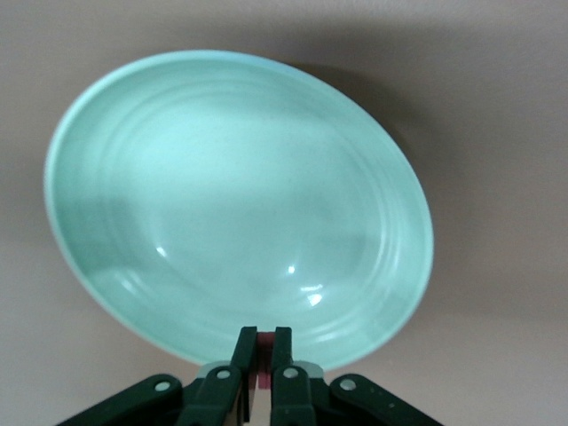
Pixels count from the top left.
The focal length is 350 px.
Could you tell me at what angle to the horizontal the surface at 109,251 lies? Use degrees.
38
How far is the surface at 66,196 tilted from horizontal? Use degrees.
52
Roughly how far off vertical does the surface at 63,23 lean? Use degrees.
90
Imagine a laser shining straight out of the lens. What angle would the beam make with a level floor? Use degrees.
58
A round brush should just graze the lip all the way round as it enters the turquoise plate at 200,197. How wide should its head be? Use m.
0.19
